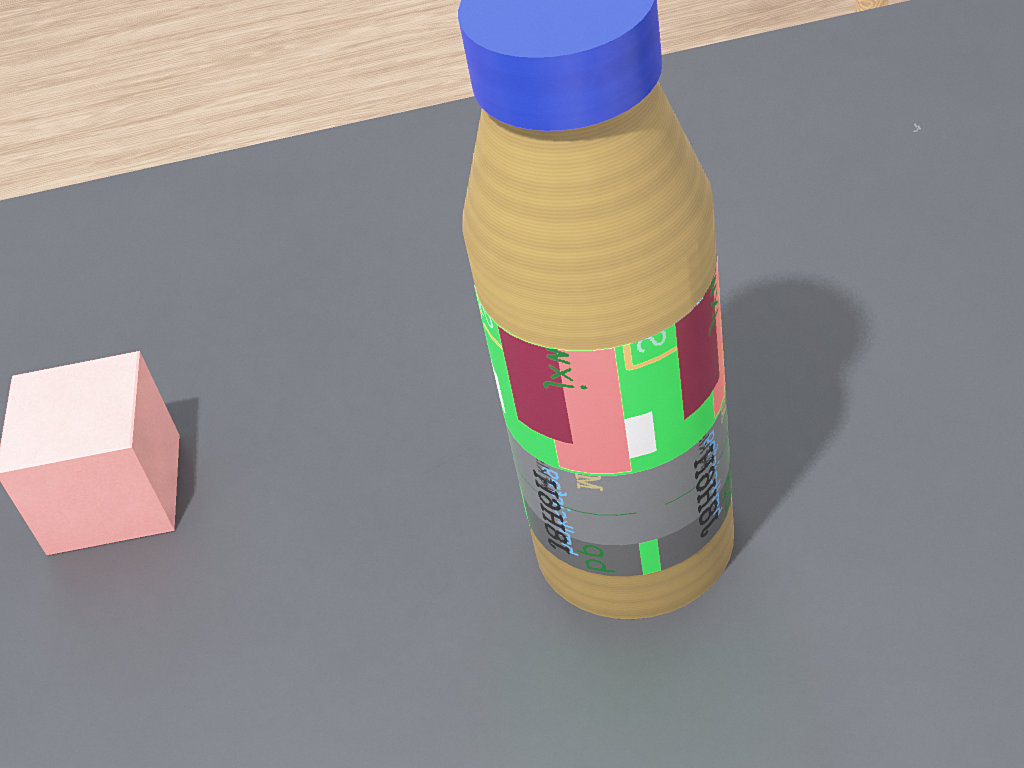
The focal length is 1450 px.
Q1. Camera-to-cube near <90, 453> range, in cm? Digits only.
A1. 31.2

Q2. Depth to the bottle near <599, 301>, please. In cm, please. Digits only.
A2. 23.4

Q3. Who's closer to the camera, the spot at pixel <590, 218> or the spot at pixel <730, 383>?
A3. spot at pixel <590, 218>

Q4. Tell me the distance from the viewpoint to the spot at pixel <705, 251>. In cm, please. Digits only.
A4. 24.2

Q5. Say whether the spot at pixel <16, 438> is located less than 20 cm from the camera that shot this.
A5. no

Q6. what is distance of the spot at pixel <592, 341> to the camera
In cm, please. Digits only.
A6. 24.1

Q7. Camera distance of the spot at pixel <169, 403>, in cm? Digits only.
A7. 36.3

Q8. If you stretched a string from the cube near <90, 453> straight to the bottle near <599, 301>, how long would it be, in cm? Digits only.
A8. 13.4

